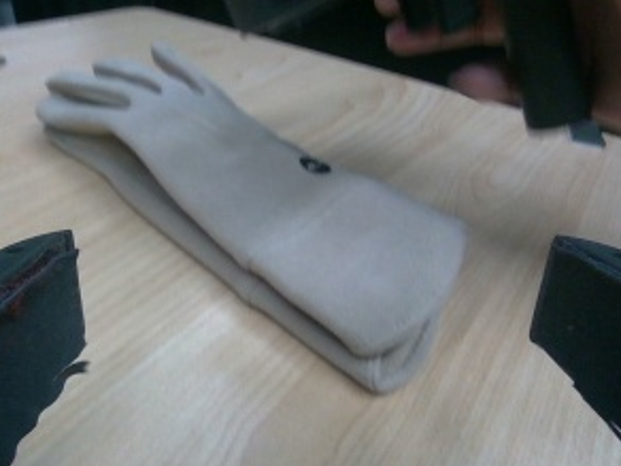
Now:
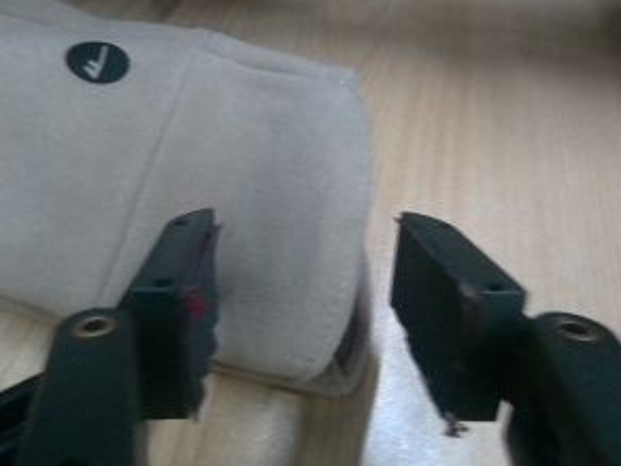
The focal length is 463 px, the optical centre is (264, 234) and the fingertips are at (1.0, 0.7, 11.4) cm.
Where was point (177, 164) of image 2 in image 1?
[337, 219]
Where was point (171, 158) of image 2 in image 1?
[335, 214]
